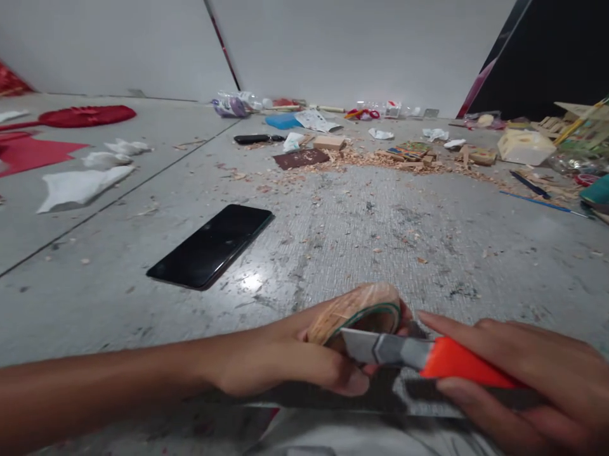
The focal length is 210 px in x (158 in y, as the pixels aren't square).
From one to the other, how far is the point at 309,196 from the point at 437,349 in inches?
13.27

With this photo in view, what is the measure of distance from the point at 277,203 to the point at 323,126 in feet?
1.527

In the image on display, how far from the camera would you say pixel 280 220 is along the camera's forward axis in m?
0.347

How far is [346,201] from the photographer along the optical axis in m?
0.366

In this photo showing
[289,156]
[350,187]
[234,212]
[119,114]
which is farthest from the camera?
[119,114]

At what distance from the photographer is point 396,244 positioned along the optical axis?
28.1 cm

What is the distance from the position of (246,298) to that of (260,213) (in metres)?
0.164

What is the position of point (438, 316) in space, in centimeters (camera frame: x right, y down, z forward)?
(8.9, 8.0, 12.2)

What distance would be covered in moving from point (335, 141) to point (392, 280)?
0.491m

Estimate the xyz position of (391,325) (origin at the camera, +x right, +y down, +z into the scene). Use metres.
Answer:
(0.071, 0.107, 0.159)

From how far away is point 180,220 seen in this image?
37.1 centimetres

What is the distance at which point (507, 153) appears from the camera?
41.8 centimetres

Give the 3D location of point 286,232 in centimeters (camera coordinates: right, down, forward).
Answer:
(-2.4, 0.8, 32.7)

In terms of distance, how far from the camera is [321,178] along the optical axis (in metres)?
0.428

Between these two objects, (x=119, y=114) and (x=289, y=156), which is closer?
(x=289, y=156)

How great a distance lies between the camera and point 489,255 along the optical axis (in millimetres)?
245

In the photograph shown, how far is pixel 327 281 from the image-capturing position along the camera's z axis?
0.256 metres

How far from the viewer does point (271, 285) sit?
0.867 feet

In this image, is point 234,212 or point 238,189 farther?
point 238,189

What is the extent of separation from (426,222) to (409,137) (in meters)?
0.456

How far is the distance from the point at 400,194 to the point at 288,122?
0.527 meters

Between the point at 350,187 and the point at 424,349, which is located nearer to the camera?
the point at 424,349

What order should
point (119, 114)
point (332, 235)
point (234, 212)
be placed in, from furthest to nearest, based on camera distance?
point (119, 114), point (234, 212), point (332, 235)
